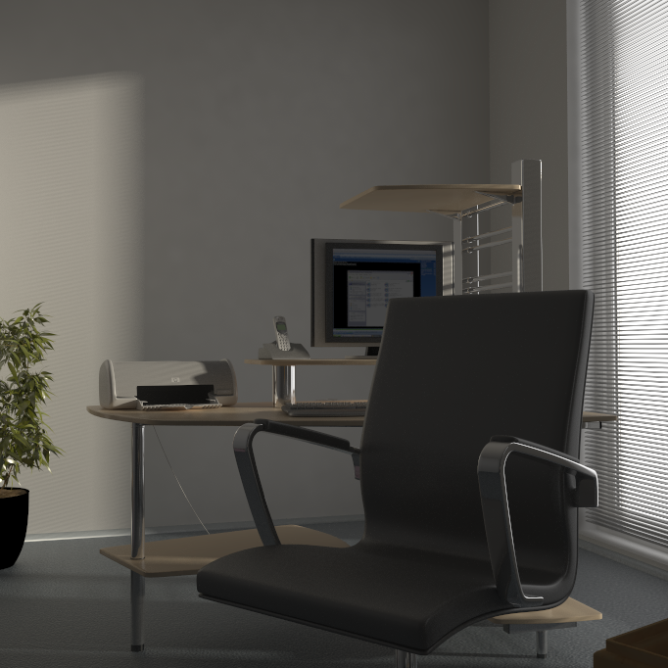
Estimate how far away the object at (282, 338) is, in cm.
298.9
